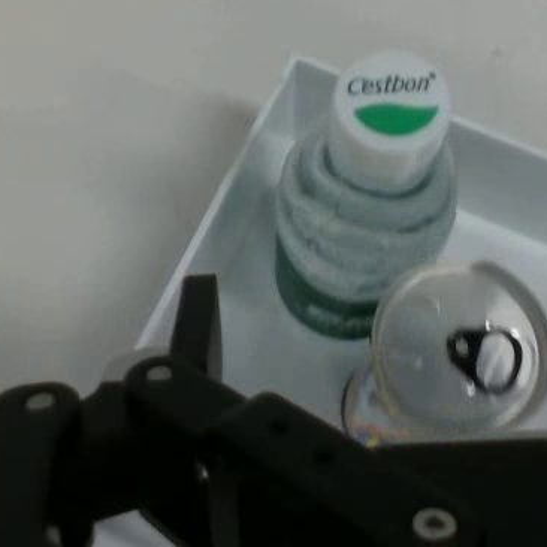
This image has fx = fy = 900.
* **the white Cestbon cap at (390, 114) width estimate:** 2.9 cm
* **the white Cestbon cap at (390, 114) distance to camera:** 21.8 cm
